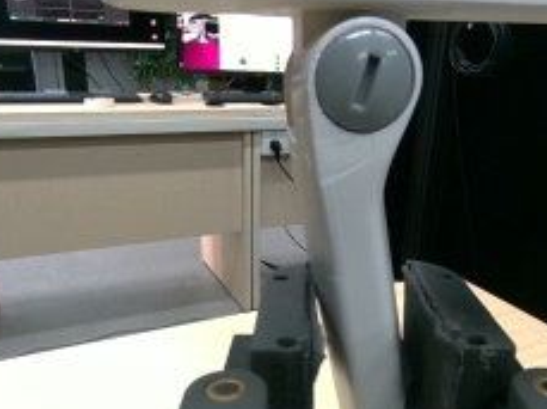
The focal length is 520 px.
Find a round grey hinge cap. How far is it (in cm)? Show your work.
Position in the image: (383, 63)
Edge pixels: (365, 27), (365, 132)
Apparent span = 132 - 27 = 105 px
True span: about 1.4 cm
Depth = focal length * true span / apparent span = 520 * 1.4 / 105 = 6.9 cm
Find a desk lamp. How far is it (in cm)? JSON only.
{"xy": [345, 187], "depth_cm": 7.8}
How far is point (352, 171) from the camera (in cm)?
7.7
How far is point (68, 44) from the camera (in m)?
1.729
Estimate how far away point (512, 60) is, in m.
1.336
